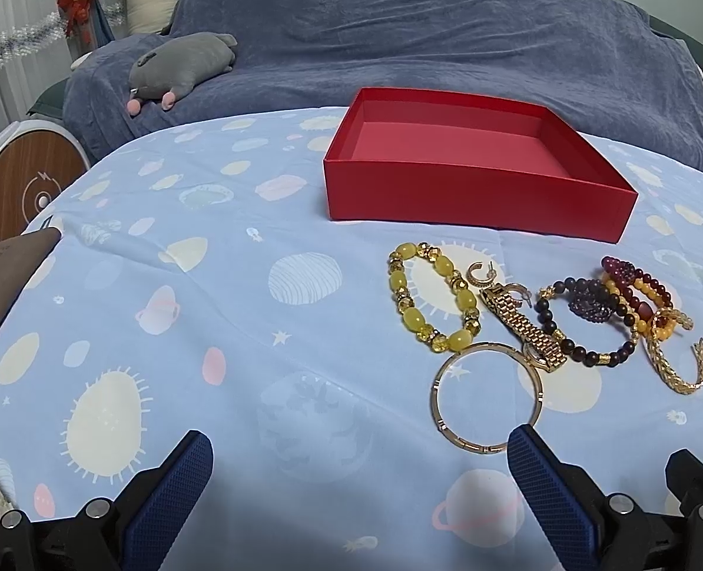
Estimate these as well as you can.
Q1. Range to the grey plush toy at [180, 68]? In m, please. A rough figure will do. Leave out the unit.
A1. 0.91

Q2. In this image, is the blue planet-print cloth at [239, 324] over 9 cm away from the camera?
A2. Yes

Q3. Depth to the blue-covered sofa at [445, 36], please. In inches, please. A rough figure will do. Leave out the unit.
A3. 40

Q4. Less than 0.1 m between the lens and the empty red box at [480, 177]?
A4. No

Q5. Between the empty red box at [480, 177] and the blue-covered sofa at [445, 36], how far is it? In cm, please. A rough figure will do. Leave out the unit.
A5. 116

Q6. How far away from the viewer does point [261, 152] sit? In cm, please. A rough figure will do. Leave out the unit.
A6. 39

